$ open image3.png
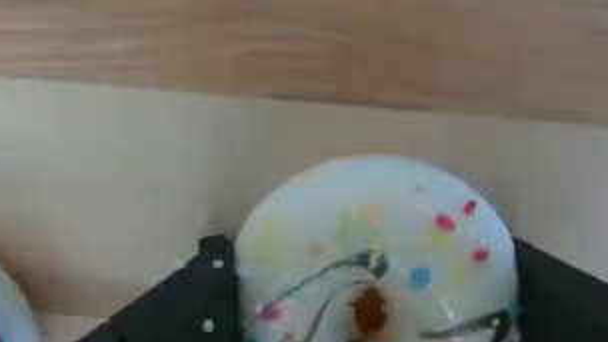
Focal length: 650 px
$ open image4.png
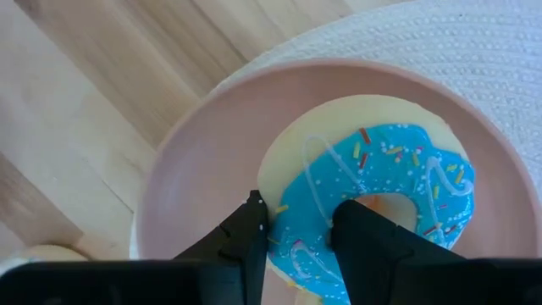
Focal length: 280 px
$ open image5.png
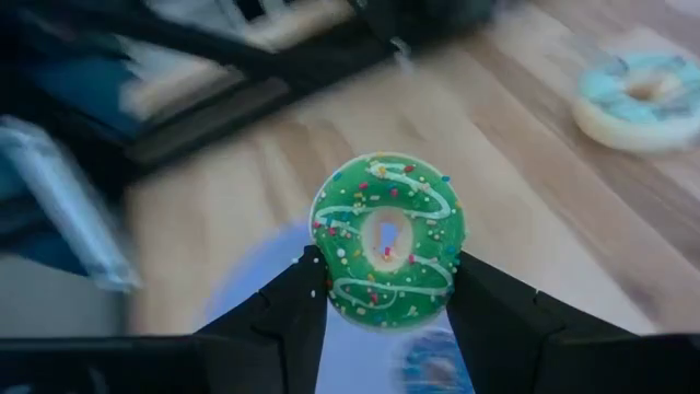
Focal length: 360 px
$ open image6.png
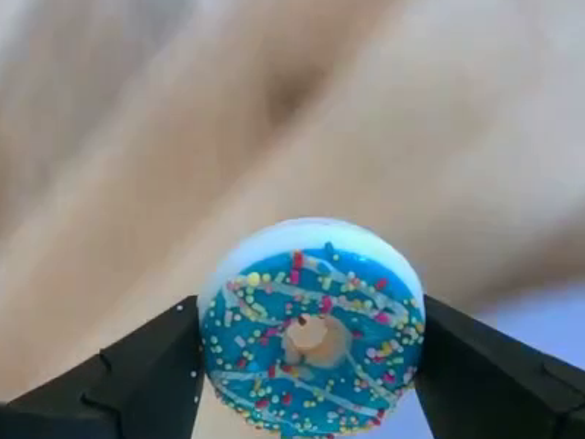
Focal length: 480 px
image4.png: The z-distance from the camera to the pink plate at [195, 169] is 14.6 cm.
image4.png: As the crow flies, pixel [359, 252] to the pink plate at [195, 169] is 9.7 cm.
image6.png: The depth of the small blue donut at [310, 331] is 9.0 cm.
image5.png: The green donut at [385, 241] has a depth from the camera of 9.5 cm.
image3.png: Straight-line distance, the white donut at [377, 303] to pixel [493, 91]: 3.5 cm.
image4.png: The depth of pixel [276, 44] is 14.0 cm.
